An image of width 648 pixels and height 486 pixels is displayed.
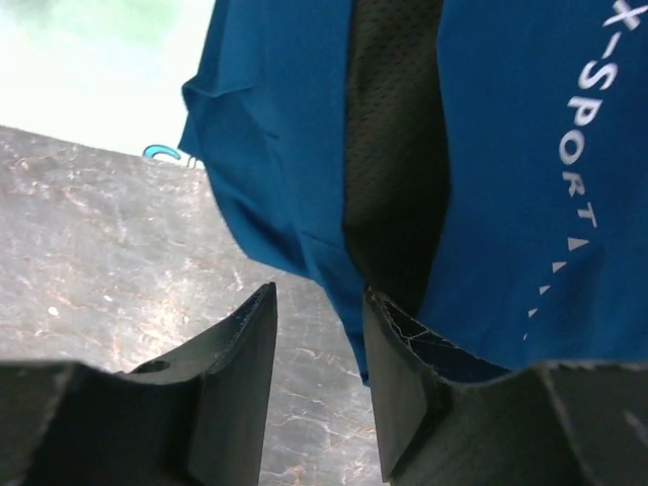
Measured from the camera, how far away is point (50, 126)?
0.219 metres

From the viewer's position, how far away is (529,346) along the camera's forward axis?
15.8 centimetres

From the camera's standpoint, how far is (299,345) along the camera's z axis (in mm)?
258

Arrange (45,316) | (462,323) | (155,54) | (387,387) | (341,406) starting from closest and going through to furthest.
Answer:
(387,387)
(462,323)
(155,54)
(341,406)
(45,316)

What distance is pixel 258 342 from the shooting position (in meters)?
0.102

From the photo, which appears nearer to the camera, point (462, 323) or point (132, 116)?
point (462, 323)

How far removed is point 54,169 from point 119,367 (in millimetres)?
155

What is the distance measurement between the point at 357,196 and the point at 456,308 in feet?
0.213

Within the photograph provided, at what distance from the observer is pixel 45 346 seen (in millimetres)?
313

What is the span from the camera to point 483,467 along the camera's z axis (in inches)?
1.84

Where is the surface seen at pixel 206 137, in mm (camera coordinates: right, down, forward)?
(-54, -49, 180)

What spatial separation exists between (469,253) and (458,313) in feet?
0.090

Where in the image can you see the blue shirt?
[506,122]

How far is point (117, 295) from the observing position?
0.273m

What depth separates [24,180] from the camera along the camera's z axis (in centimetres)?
24.8

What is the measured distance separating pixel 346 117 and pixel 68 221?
0.738 feet

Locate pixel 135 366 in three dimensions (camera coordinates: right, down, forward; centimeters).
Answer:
(-14.4, 9.3, 30.0)

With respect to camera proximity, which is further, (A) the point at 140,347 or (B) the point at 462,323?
(A) the point at 140,347
